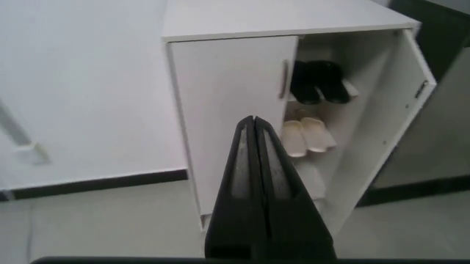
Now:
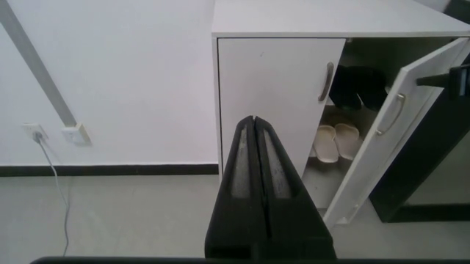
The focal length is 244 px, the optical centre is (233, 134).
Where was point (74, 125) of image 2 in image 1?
[28, 143]
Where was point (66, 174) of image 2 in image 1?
[24, 196]
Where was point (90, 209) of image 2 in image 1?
[56, 231]
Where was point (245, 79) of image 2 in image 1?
[203, 82]
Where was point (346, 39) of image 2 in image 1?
[298, 36]
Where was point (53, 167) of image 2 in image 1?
[10, 191]
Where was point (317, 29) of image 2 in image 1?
[269, 28]
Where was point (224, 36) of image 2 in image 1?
[175, 40]
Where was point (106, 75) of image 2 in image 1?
[59, 87]
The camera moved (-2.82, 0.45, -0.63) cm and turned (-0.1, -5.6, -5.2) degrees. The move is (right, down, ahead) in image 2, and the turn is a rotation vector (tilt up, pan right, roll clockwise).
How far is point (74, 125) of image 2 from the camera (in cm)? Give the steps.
Match in image 1: (28, 143)
Lens distortion: small
With the camera's turn undone = (28, 143) rotated by (0.1, 5.6, 5.2) degrees = (66, 126)
Parallax in x = 66 − 74 = -8 px, too small to triangulate
Depth by eye ≈ 93.3 cm
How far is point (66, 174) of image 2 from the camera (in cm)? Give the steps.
Match in image 1: (24, 196)
Lens distortion: small
With the camera's turn undone = (24, 196) rotated by (0.1, 5.6, 5.2) degrees = (58, 174)
Parallax in x = 58 − 66 = -8 px, too small to triangulate
Depth by eye ≈ 113.1 cm
